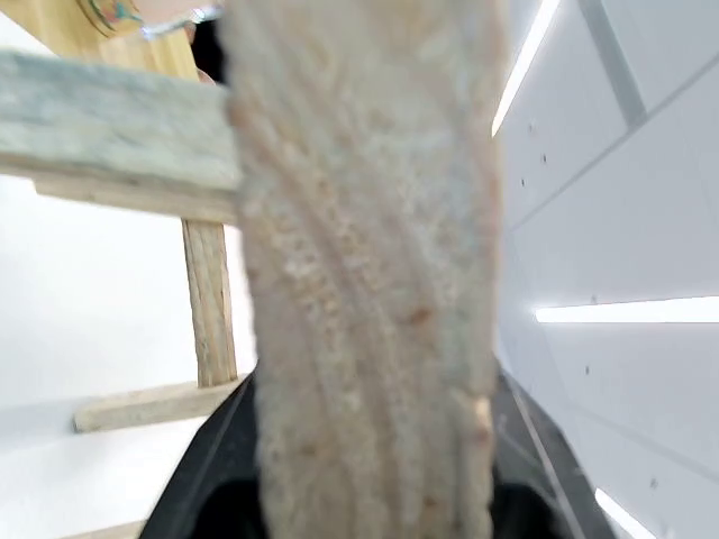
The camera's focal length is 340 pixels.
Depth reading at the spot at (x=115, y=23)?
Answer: 459 mm
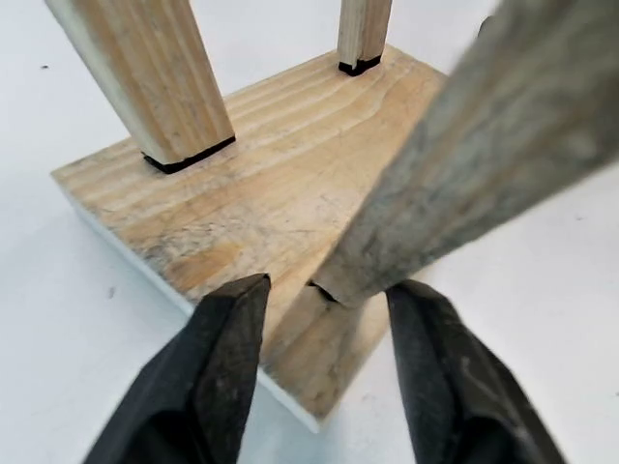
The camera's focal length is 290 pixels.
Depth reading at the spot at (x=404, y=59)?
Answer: 227 mm
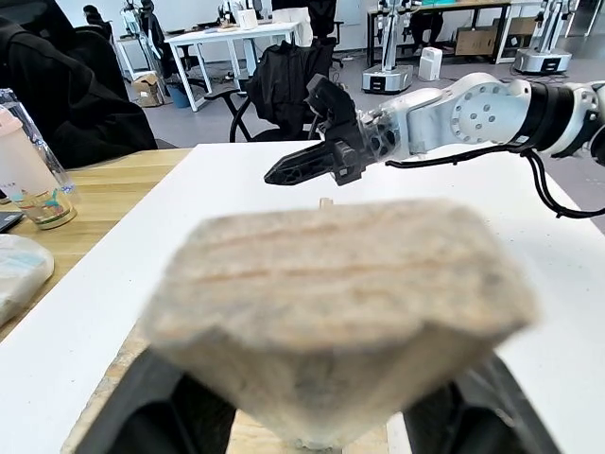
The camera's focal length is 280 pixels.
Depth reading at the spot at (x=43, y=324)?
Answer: 288 mm
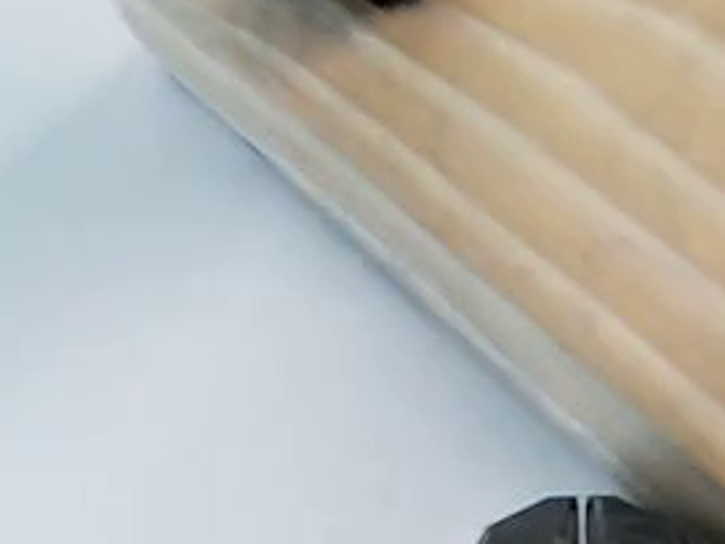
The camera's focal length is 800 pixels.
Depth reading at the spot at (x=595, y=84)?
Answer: 99 mm
